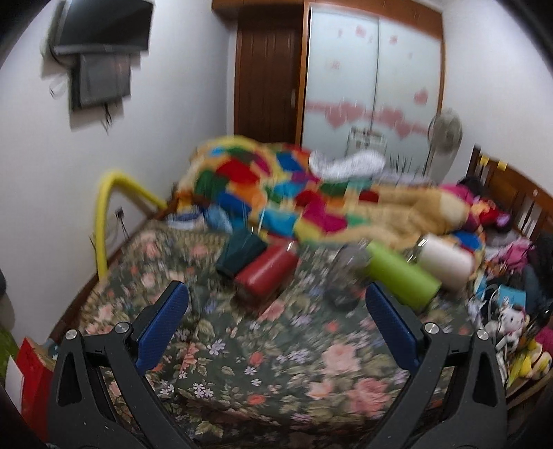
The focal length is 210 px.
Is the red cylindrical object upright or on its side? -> The red cylindrical object looks tipped over on its side.
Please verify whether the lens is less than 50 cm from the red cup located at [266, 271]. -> Yes
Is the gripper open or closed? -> It is open.
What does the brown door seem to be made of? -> The brown door seems to be made of wood.
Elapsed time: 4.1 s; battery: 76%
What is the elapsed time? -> The elapsed time is 4.1 s.
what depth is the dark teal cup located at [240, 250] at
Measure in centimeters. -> Around 35.1 cm
